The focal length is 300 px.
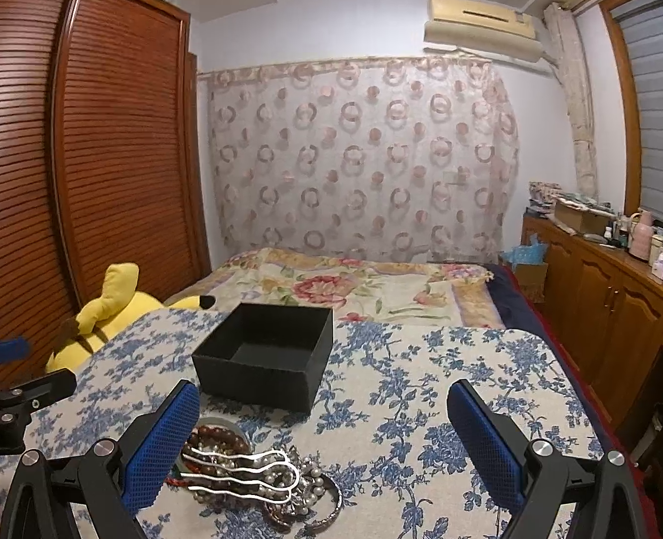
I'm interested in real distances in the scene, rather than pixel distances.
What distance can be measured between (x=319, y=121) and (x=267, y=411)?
2.123 m

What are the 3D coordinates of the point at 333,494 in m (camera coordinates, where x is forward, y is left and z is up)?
(0.194, -0.003, -0.177)

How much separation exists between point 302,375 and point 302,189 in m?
2.065

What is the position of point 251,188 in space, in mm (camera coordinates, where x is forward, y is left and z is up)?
(2256, 618, 633)

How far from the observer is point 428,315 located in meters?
1.037

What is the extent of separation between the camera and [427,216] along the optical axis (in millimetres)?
2110

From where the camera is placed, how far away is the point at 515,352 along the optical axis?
35.1 cm

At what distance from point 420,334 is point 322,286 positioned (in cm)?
92.5

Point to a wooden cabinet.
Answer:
(622, 302)

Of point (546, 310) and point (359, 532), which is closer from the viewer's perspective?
point (359, 532)

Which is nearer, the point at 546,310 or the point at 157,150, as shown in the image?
the point at 157,150

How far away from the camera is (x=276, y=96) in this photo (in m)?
1.995

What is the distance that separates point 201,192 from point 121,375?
213.0cm

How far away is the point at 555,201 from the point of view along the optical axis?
5.006ft

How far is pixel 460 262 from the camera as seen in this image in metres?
2.140

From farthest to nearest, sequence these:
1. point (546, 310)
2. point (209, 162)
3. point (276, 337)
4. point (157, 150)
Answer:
point (209, 162) > point (546, 310) > point (157, 150) > point (276, 337)

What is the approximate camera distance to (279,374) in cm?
26.9

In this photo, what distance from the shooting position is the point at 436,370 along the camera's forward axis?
13.31 inches
